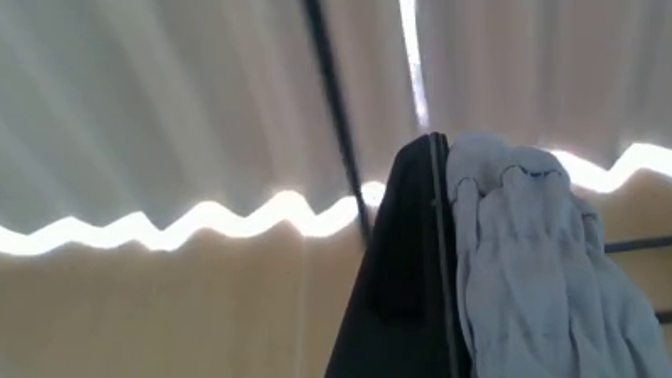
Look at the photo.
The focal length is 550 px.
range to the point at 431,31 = 89.2 centimetres
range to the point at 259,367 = 101.2 centimetres
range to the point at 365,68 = 96.1 centimetres
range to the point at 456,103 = 100.4 centimetres
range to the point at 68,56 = 96.5 centimetres
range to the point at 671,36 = 88.6 centimetres
